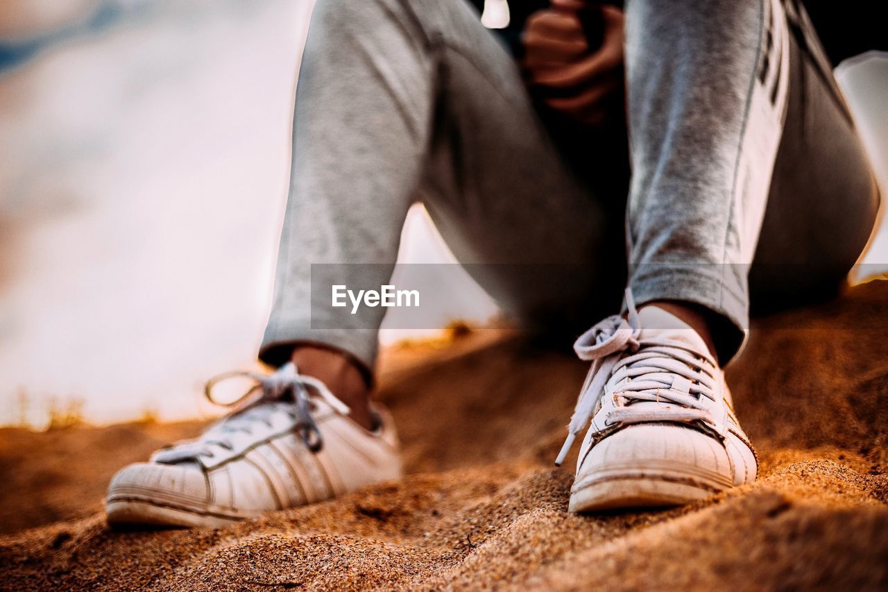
Which is nearest the camera out of the rubber sole at (637,493) and the white sneaker at (257,459)?
The rubber sole.
how wide is the white sneaker at (257,459), more than 20 centimetres?
No.
Need to know how long the white rubber toe cap at (653,468) is before moving on.
10.3 centimetres.
